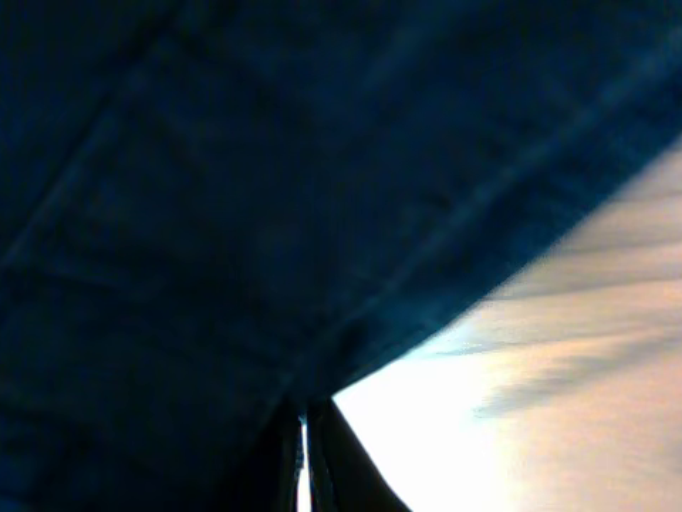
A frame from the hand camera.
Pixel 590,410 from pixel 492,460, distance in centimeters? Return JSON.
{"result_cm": 2.6}
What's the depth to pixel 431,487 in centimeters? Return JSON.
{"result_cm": 11.7}
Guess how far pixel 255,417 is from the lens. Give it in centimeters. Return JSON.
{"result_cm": 9.7}
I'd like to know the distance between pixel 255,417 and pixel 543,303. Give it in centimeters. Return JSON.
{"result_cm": 6.4}
